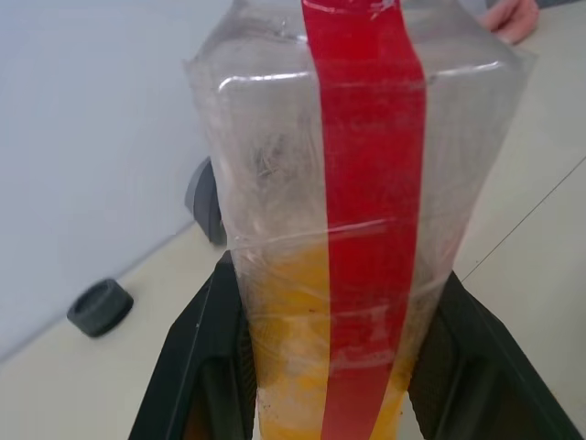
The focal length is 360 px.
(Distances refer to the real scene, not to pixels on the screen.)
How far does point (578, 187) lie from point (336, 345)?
1.001 feet

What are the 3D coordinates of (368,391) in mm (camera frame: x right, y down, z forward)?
(14, 32, 68)

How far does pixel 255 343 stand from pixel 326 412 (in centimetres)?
2.0

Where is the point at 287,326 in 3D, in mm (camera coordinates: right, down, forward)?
(-1, 18, 63)

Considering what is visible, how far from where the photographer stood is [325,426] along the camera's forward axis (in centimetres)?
7.3

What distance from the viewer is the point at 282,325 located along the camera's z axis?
0.063 meters

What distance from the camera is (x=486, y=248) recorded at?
0.875 ft

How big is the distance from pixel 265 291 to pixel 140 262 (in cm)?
51.5

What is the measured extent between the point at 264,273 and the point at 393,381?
3.3 centimetres

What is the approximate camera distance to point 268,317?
6.4 cm

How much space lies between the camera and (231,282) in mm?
69

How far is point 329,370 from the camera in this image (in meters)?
0.065

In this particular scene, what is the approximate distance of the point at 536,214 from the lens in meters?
0.273

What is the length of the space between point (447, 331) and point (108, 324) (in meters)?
0.439

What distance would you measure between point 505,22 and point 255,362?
0.706 metres

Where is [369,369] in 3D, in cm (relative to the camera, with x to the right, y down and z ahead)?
(1.4, 2.7, 6.5)

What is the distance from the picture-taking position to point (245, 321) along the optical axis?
6.4 cm

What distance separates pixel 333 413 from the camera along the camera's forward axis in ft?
0.232
